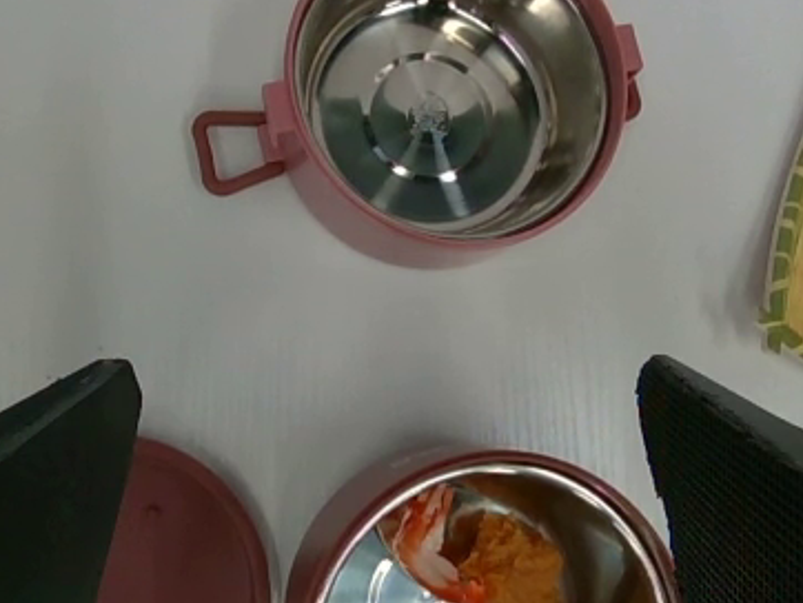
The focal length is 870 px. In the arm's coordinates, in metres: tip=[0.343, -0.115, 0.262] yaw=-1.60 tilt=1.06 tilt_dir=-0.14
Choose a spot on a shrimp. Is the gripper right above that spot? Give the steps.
Shrimp: pixel (415, 542)
Where the gripper would land: (282, 407)
Error right in the picture ≈ 0.053 m
Error up in the picture ≈ -0.055 m
Picture right, in the arm's axes = (cos(yaw), sin(yaw)) = (cos(-1.60), sin(-1.60)) = (-0.029, -1.000)
Picture up, in the arm's axes = (-sin(yaw), cos(yaw)) = (1.000, -0.029)
Move = error right * picture right + error up * picture up = 0.053 * (-0.029, -1.000) + (-0.055) * (1.000, -0.029) = (-0.057, -0.051) m
Goal = tip + move = (0.343, -0.115) + (-0.057, -0.051) = (0.286, -0.166) m
Distance to move = sqrt((-0.057)^2 + (-0.051)^2) = 0.076 m
Lined up (within 0.02 m)? 0.076 >= 0.02, so no
